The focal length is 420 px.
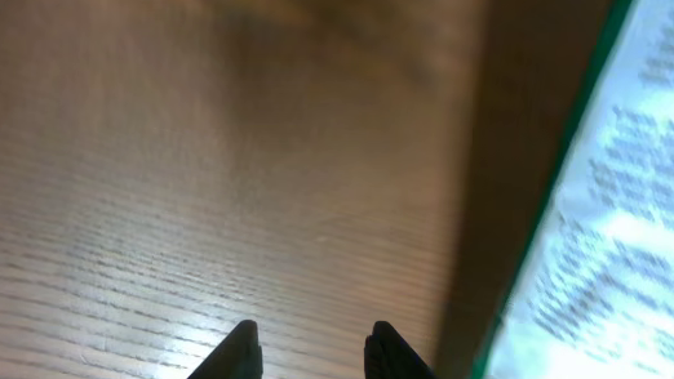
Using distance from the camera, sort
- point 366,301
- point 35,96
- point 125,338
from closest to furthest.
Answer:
point 35,96 → point 125,338 → point 366,301

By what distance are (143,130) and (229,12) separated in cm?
6.3

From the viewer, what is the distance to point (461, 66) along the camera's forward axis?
0.689ft

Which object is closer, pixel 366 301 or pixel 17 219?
pixel 17 219

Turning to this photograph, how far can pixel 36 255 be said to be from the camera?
17.2 cm

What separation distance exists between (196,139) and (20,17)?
0.274 ft

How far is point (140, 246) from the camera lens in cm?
18.3

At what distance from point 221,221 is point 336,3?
112 millimetres

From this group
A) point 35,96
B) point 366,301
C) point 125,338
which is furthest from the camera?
point 366,301

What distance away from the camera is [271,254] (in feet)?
0.650

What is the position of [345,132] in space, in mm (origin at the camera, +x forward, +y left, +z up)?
(200, -4, 27)

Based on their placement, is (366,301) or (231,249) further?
(366,301)

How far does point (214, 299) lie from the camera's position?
0.194 meters

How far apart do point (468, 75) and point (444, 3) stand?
36mm

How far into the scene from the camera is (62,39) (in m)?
0.164

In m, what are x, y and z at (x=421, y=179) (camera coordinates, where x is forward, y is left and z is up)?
(0.212, -0.042, 0.005)

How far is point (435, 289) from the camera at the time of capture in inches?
8.77

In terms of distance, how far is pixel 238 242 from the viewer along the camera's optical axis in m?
0.193

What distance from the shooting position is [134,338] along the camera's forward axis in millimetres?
187

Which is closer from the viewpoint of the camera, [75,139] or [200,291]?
[75,139]

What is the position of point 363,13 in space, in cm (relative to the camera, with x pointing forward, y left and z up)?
(19.5, -1.2, 8.1)

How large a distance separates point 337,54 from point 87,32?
0.107 meters

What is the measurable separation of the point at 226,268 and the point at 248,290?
15 millimetres
